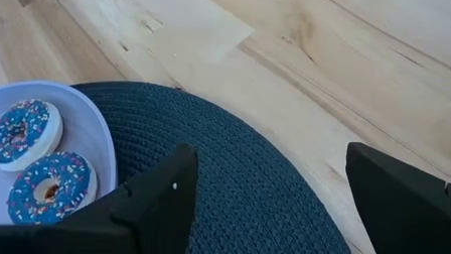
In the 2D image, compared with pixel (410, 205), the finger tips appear higher.
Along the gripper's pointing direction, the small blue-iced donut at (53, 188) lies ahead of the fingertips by 57 mm.
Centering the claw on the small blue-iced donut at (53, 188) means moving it 116 mm to the left and 56 mm down.
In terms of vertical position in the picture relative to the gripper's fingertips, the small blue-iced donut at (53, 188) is further down.
